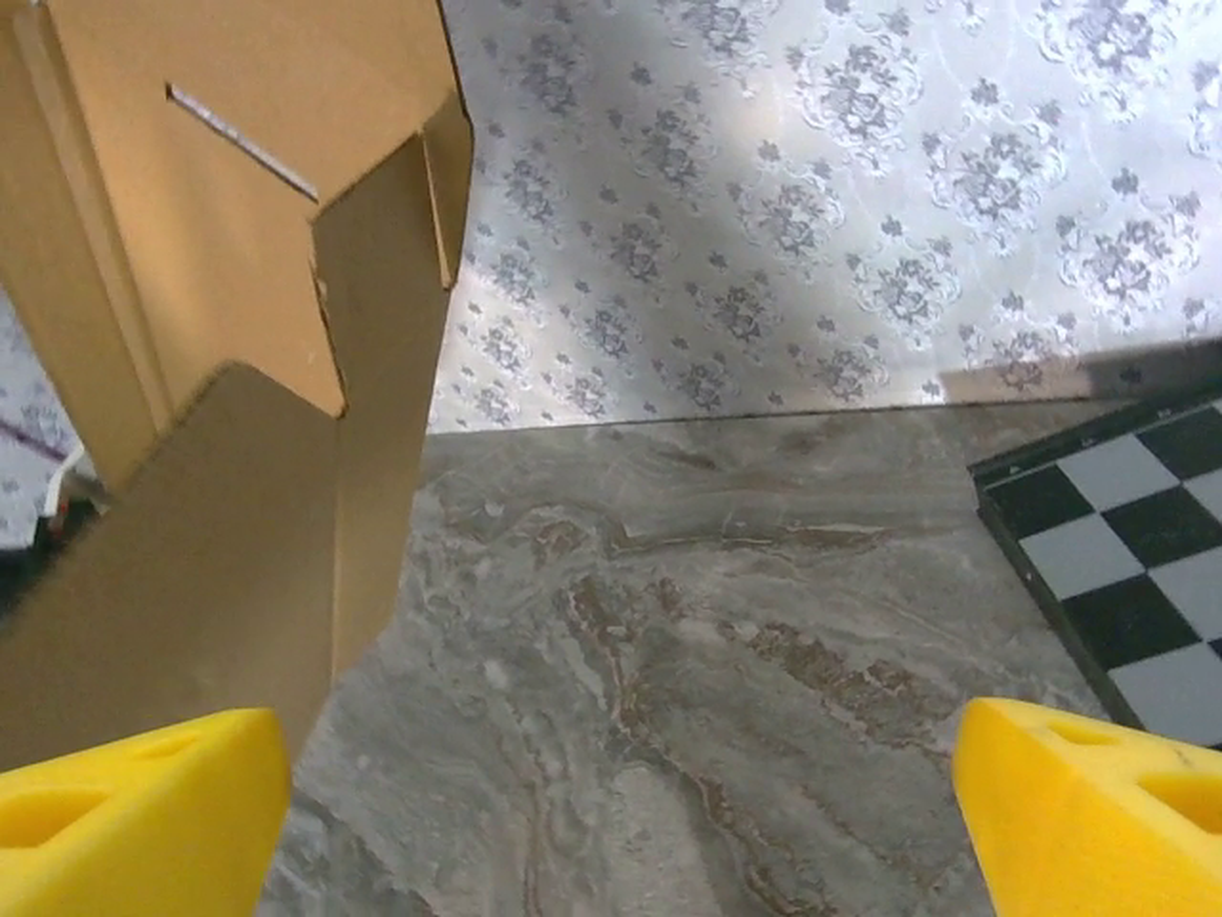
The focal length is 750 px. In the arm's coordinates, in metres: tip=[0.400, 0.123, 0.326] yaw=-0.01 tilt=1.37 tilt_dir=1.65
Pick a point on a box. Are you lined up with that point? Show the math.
Box: at (235, 176)
Where the gripper would land if lowered straight down: below the image
Offset right in the image ≈ -0.100 m
Offset up in the image ≈ 0.186 m
Image right, in the arm's axes = (cos(yaw), sin(yaw)) = (cos(-0.01), sin(-0.01)) = (1.000, -0.010)
Image up, in the arm's axes = (-sin(yaw), cos(yaw)) = (0.010, 1.000)
Move = offset right · image right + offset up · image up = -0.100 · (1.000, -0.010) + 0.186 · (0.010, 1.000) = (-0.098, 0.187) m
Target = tip + move = (0.400, 0.123) + (-0.098, 0.187) = (0.302, 0.310) m
Length of the move = √((-0.098)² + 0.187²) = 0.211 m
Lined up (within 0.02 m)? 0.211 ≥ 0.02, so no
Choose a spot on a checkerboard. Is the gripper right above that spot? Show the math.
Checkerboard: at (1104, 511)
Where the gripper would land if lowered straight down: below the image
Offset right in the image ≈ 0.155 m
Offset up in the image ≈ 0.224 m
Image right, in the arm's axes = (cos(yaw), sin(yaw)) = (cos(-0.01), sin(-0.01)) = (1.000, -0.010)
Image up, in the arm's axes = (-sin(yaw), cos(yaw)) = (0.010, 1.000)
Move = offset right · image right + offset up · image up = 0.155 · (1.000, -0.010) + 0.224 · (0.010, 1.000) = (0.157, 0.222) m
Target = tip + move = (0.400, 0.123) + (0.157, 0.222) = (0.557, 0.345) m
Length of the move = √(0.157² + 0.222²) = 0.272 m
Lined up (within 0.02 m)? 0.272 ≥ 0.02, so no
